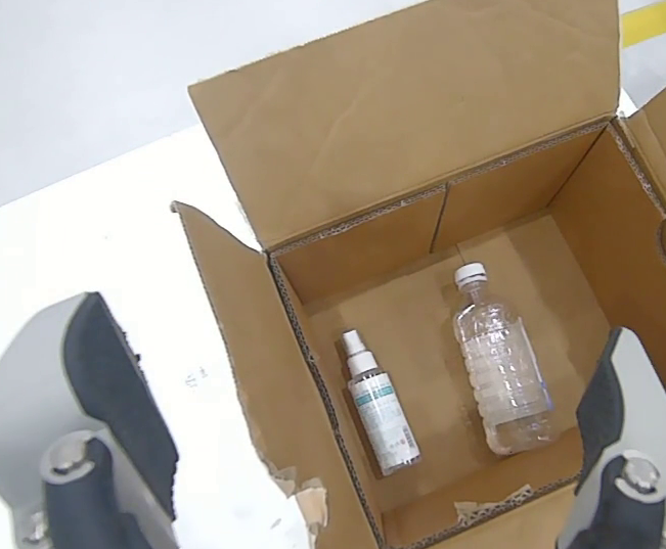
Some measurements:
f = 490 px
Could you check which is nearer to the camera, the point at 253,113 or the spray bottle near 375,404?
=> The point at 253,113
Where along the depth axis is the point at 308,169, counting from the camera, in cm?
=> 35.6 cm
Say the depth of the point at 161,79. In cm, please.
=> 136.2 cm
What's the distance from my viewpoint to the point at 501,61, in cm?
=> 35.1 cm
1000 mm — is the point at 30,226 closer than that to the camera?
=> Yep
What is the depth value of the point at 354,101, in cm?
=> 34.2 cm
